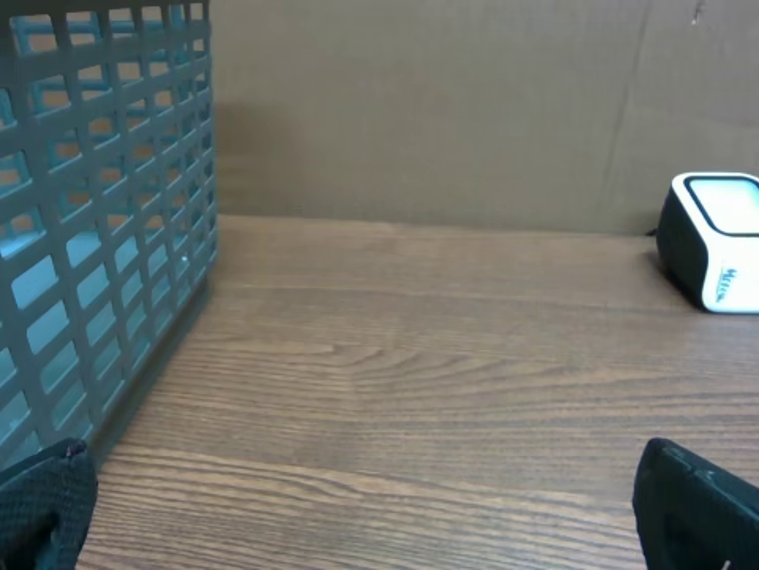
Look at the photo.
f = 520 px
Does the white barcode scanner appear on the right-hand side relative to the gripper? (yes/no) yes
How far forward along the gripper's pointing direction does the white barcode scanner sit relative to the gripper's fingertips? 0.311 metres
